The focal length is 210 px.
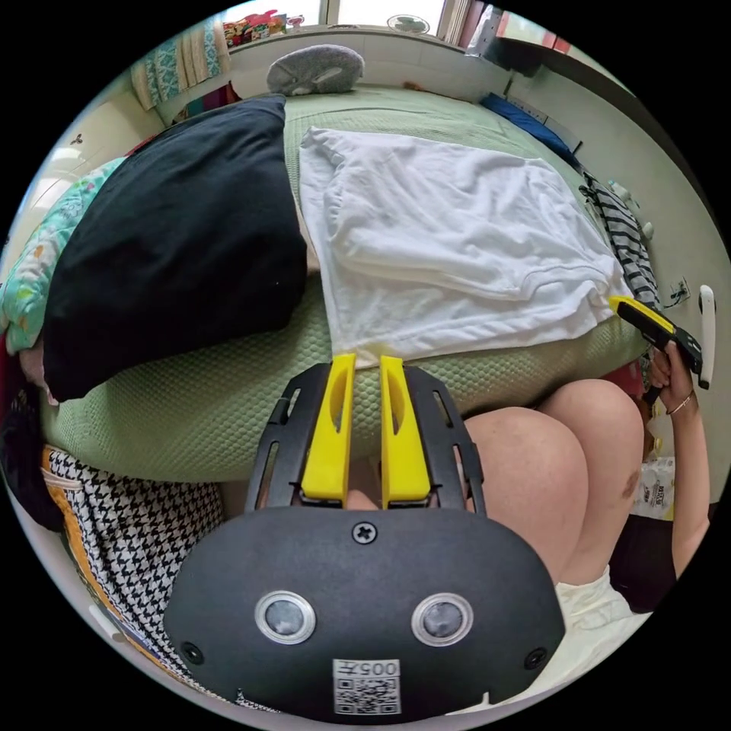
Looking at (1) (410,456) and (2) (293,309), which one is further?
(2) (293,309)

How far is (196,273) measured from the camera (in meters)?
0.115

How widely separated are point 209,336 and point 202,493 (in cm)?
56.3

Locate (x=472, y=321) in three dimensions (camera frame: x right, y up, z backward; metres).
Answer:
(0.098, 0.046, -0.181)

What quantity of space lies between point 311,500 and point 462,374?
16.6cm

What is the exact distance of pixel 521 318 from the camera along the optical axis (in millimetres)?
182

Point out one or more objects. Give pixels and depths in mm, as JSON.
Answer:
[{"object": "white short-sleeved shirt", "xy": [449, 236], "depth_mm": 196}, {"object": "green bed", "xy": [228, 396], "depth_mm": 166}]

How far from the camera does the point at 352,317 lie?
17.1 centimetres

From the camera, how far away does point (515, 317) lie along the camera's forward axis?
0.183m

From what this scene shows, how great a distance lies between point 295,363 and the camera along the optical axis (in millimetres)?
176

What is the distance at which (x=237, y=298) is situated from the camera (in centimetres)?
13.5

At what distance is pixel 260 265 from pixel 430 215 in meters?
0.194

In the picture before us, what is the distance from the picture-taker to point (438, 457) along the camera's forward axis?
2.82 inches

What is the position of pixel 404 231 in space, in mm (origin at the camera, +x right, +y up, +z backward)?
(39, 145, -192)

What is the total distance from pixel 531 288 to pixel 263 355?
28.8cm

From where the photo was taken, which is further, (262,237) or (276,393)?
(276,393)

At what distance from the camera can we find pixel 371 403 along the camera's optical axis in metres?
0.169
